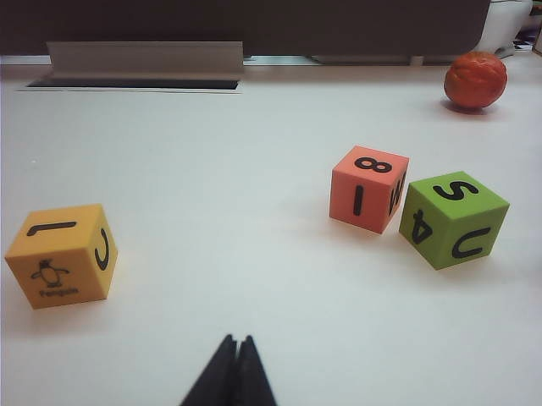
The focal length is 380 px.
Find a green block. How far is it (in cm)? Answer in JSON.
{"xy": [453, 218], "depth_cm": 26.6}
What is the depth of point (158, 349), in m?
0.243
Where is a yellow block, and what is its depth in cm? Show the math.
Location: (62, 255)
Endpoints: (55, 208), (68, 304)
Apparent size = √((68 - 55)² + (304 - 208)²) = 97 px
Real size ≈ 7.0 cm
Distance = focal length · real size / apparent size = 380 · 7.0 / 97 = 27.4 cm
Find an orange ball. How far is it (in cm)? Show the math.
Location: (474, 80)
Endpoints: (475, 51), (475, 110)
Apparent size = 110 - 51 = 59 px
Real size ≈ 7.7 cm
Distance = focal length · real size / apparent size = 380 · 7.7 / 59 = 49.6 cm
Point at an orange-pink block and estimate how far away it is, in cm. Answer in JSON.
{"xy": [368, 189], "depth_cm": 31.4}
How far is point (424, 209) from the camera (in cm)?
29.2
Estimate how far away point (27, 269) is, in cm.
25.0
